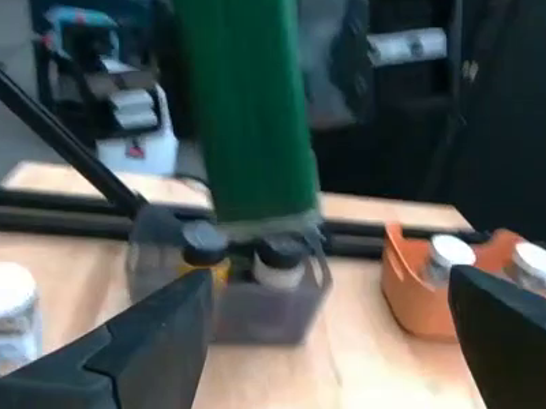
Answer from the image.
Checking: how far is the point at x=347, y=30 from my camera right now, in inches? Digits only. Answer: 7.3
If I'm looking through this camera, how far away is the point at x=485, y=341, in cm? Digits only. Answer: 8.4
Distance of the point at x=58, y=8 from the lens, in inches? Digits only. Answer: 88.9
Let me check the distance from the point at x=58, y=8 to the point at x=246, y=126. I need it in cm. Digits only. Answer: 258.6
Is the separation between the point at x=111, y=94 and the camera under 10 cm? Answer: no
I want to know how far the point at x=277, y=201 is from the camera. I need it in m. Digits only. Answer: 0.121
